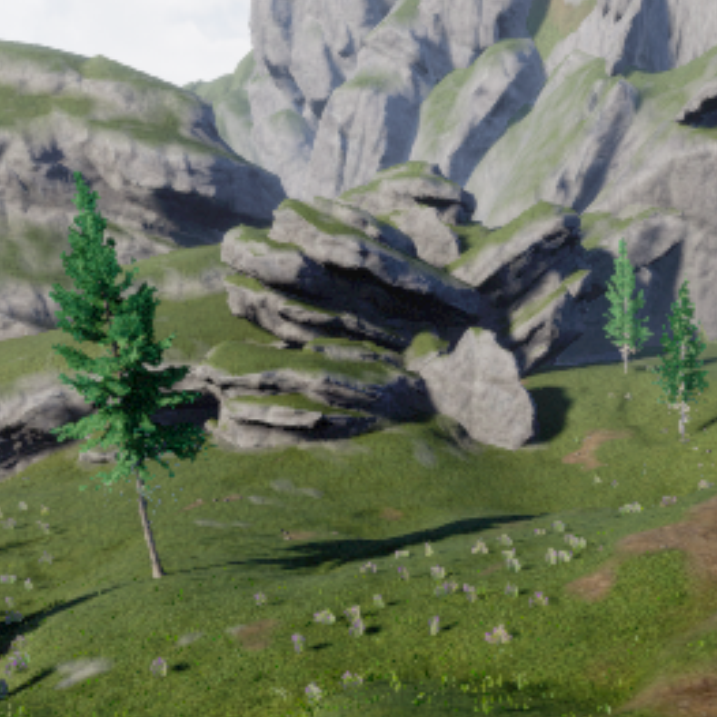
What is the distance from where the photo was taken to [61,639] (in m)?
31.1

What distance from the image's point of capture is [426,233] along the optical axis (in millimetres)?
75980

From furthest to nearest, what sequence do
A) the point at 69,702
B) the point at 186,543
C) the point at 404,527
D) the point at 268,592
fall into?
the point at 404,527
the point at 186,543
the point at 268,592
the point at 69,702

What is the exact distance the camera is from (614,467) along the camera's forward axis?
57.9 metres

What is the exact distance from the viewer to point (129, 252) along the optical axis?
86.1m

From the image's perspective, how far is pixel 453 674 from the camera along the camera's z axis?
2331 centimetres

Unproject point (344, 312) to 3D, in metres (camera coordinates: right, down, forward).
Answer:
(-0.60, -2.90, 68.64)

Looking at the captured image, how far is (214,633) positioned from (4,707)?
6345mm

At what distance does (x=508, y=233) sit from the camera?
241 ft

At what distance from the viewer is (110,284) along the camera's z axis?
119ft

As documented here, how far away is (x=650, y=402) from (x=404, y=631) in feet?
147

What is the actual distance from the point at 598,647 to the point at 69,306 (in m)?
23.5

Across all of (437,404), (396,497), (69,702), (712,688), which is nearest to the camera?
(712,688)

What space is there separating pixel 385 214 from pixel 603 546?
2178 inches

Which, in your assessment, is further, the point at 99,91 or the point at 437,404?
the point at 99,91

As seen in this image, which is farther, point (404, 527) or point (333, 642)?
point (404, 527)

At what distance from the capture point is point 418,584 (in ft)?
102

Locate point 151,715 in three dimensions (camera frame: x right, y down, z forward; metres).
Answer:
(-5.75, 10.01, 24.18)

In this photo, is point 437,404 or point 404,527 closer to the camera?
point 404,527

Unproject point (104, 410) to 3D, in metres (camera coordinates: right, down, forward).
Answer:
(-9.64, 2.42, 36.91)

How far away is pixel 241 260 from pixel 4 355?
18963 mm

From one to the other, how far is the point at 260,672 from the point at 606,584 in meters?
11.1

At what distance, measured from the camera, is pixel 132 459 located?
37404 millimetres
